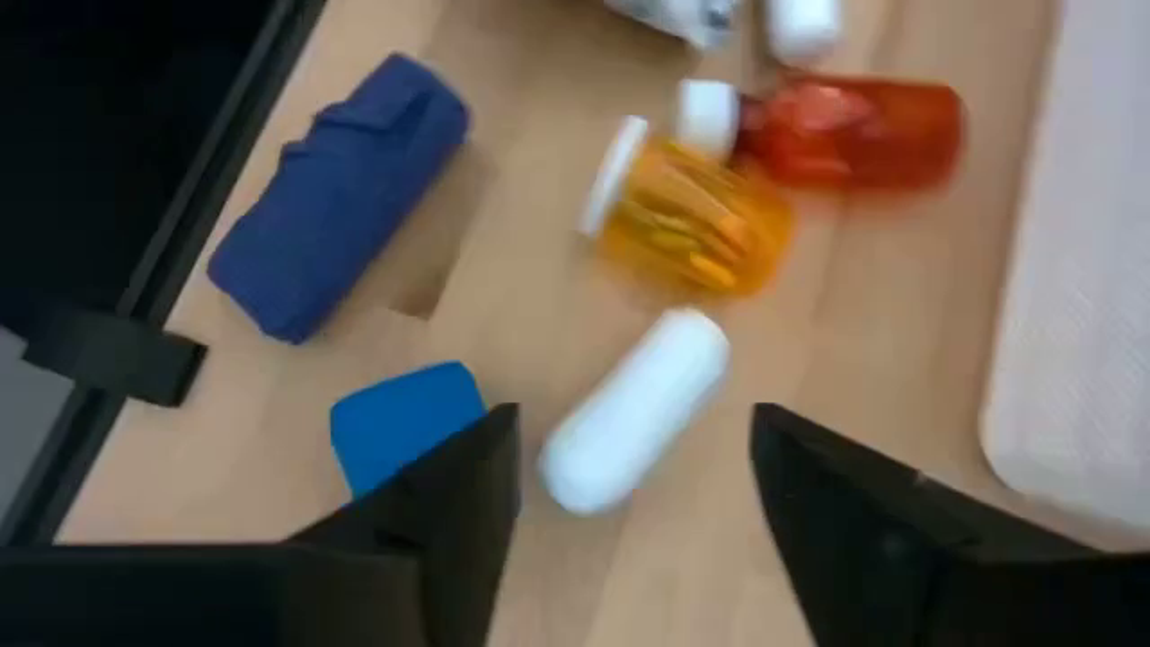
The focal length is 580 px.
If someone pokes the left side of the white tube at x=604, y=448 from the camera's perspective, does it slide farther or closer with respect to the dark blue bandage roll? farther
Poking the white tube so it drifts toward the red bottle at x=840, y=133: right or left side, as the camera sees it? left
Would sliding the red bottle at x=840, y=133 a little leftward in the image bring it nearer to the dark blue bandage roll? yes
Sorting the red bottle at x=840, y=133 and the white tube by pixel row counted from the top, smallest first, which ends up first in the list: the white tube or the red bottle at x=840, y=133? the red bottle
